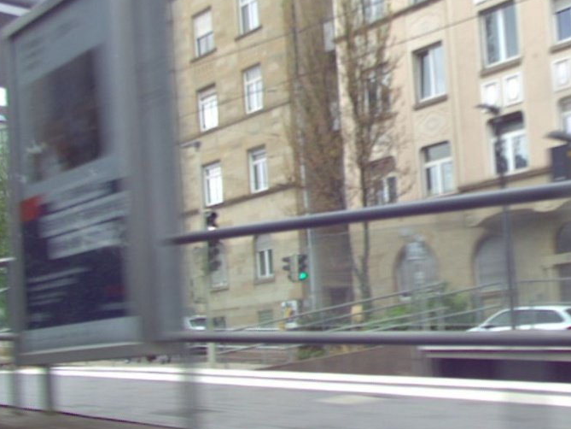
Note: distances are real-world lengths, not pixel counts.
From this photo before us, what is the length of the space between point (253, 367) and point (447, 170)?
2.44m

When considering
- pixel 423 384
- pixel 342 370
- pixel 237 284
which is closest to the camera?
pixel 423 384

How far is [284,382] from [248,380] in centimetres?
63

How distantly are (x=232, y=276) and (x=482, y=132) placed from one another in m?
24.0

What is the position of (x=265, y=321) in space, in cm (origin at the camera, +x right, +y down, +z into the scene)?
(-7, 41, 339)

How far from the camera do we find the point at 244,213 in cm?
350

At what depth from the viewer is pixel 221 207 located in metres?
3.62

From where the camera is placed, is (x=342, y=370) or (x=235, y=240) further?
(x=342, y=370)

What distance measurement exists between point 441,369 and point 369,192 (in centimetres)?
267

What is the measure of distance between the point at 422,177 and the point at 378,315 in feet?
1.61

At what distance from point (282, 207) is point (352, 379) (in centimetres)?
191

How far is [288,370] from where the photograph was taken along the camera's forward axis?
236 inches

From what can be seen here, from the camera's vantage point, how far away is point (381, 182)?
9.80ft

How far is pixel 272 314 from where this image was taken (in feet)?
11.0

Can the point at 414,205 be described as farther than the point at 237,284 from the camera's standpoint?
No

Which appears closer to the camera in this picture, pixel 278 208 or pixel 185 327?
pixel 278 208

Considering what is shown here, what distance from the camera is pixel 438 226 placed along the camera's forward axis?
2.74 m

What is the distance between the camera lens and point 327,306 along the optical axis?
3147mm

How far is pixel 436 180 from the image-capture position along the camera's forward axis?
275cm

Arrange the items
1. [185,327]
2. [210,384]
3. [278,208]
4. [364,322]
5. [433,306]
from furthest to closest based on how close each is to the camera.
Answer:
[210,384], [185,327], [278,208], [364,322], [433,306]

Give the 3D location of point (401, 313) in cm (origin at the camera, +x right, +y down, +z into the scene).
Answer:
(39, 32, 283)

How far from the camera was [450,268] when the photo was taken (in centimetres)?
272

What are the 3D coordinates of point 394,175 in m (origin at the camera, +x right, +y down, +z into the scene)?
(0.37, -0.13, 2.85)
